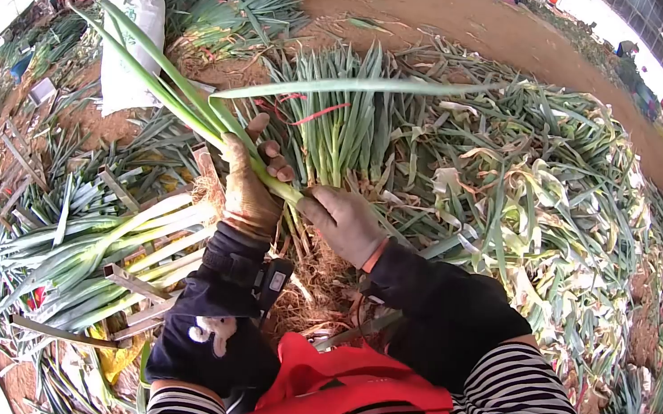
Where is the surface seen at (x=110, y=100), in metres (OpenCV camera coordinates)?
(-1.145, -0.549, 1.007)

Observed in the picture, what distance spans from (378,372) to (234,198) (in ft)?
1.157

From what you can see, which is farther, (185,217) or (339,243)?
(185,217)

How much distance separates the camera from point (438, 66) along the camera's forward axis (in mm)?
1412

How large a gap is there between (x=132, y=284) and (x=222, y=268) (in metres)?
0.386

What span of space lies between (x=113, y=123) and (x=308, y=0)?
1.901 m

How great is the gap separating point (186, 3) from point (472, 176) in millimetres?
1864

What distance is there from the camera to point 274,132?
1.045m

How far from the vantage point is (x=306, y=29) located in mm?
1537

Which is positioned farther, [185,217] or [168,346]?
[185,217]

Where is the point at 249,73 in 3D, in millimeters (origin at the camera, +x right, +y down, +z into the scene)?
(-433, -711, 1295)

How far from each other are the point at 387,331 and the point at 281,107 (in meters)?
0.963

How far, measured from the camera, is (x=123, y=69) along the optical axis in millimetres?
922

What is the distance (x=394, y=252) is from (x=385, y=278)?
3.7 cm

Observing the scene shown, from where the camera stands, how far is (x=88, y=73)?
1.301m

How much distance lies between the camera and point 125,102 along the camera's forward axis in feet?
3.400

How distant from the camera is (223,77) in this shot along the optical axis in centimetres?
127.7

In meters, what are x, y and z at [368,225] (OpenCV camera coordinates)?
(0.046, 0.023, 0.342)

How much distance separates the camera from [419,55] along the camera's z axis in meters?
1.468

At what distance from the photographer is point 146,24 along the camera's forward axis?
2.896ft
